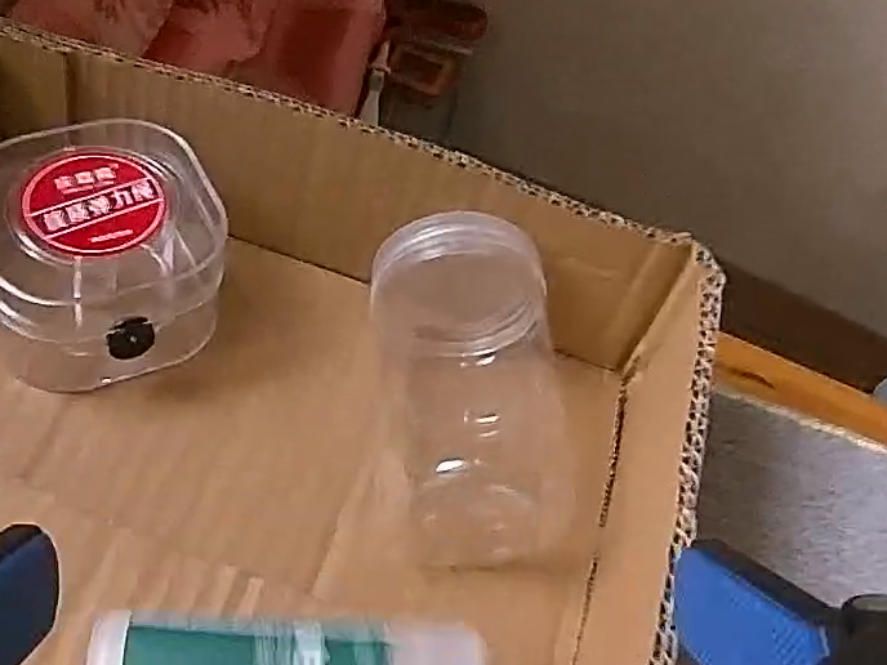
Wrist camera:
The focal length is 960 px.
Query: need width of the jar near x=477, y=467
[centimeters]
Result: 5.3
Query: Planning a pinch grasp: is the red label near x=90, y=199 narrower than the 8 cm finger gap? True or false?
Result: true
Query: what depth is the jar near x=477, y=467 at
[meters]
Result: 0.279
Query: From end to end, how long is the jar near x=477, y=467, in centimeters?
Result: 9.9
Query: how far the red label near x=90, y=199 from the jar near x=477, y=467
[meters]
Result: 0.137
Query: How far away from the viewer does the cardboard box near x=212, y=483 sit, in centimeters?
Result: 26.3
